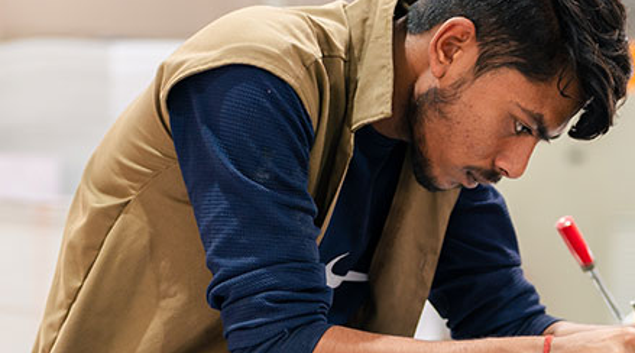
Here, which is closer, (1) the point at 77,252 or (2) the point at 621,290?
(1) the point at 77,252

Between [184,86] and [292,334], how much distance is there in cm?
31

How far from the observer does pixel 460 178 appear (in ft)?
6.38

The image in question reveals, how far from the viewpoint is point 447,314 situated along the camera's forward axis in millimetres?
2260

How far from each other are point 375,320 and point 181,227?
0.36 m

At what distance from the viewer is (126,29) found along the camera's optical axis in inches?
372

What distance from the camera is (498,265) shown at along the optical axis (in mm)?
2206

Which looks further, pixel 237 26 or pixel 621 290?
pixel 621 290

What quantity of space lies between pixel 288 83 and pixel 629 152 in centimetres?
445

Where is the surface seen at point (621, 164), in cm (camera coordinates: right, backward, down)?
(121, -602, -5)

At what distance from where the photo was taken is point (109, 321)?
1.89m

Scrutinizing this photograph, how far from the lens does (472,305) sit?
2212 millimetres

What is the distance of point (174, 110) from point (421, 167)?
1.21 feet

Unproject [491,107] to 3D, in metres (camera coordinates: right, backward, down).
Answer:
(0.21, -1.86, -0.08)

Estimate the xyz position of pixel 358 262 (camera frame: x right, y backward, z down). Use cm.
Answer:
(5, -205, 12)

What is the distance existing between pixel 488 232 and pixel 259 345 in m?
0.62

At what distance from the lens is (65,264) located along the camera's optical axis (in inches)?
75.6

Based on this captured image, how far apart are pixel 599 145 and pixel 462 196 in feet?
13.1

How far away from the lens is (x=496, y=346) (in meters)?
1.69

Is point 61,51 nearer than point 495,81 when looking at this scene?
No

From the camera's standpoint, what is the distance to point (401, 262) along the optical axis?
6.69ft
